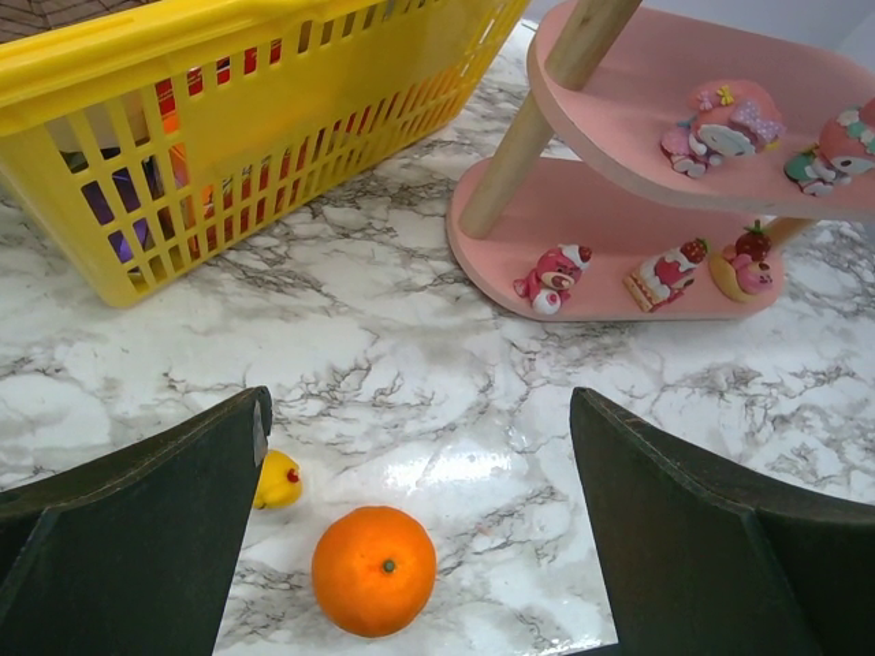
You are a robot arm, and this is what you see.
1. If you listed the objects in the order a Hebrew reader scans a line, which comes last, the orange ball or the red toy seen at column 561, row 267?
A: the orange ball
B: the red toy
A
2. If the photo were mistakenly rotated 180 degrees and then flipped top-to-bottom, which side of centre would the yellow basket seen at column 168, row 126 be on, left or right?
A: left
B: right
B
3. In standard pixel coordinates, does the orange ball have a smaller x-coordinate than the red toy seen at column 561, row 267?
A: yes
B: no
A
